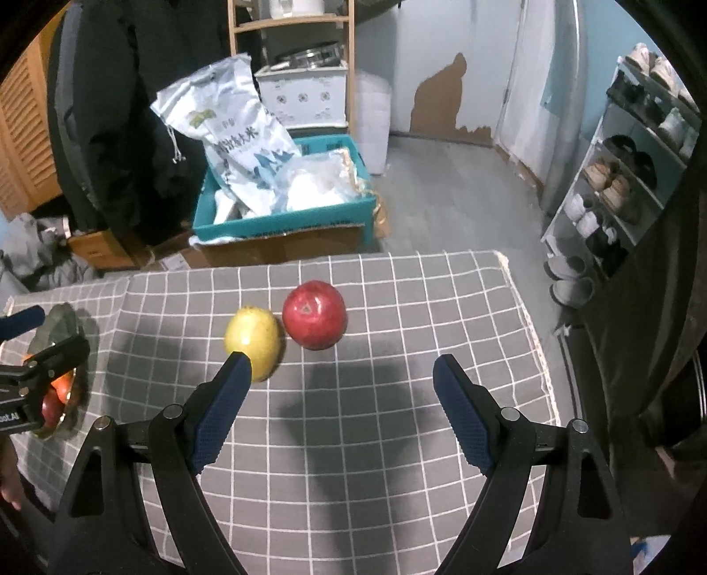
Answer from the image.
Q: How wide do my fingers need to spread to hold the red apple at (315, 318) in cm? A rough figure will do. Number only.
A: 7
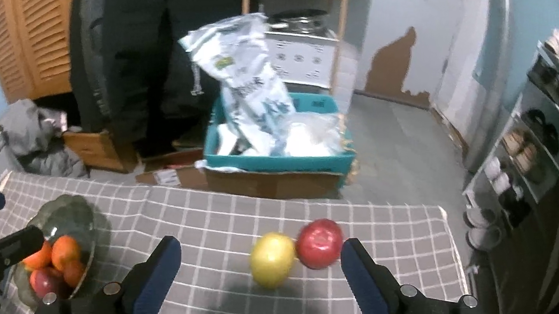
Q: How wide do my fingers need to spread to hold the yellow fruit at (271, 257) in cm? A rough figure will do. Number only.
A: 6
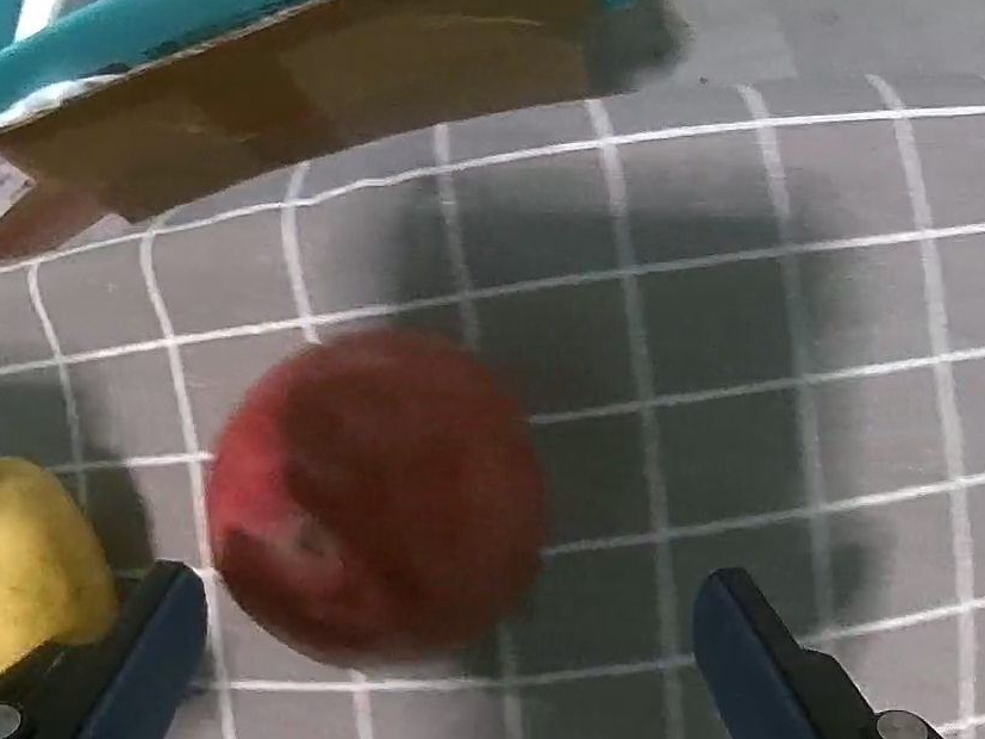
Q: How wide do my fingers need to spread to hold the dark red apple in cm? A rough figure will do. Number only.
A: 6
